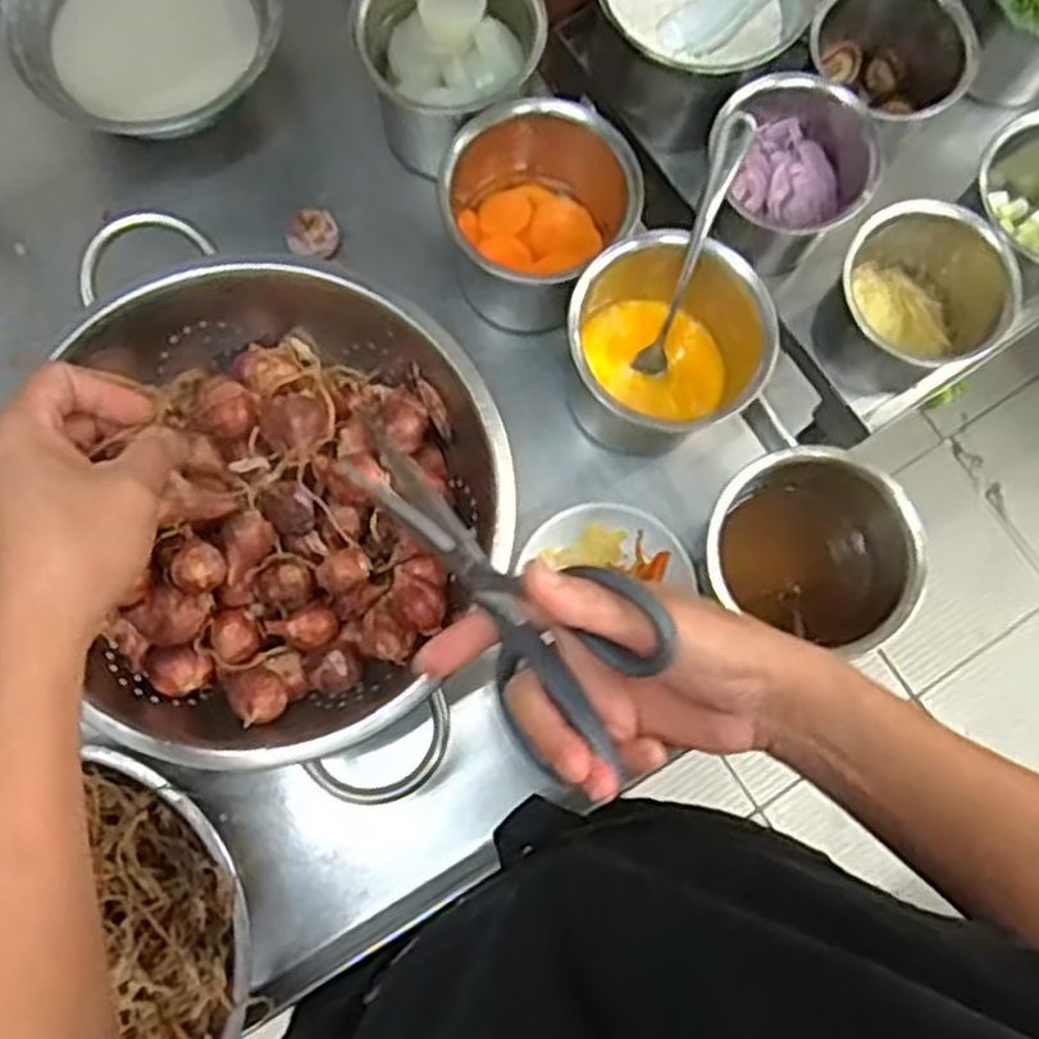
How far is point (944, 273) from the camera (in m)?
0.608
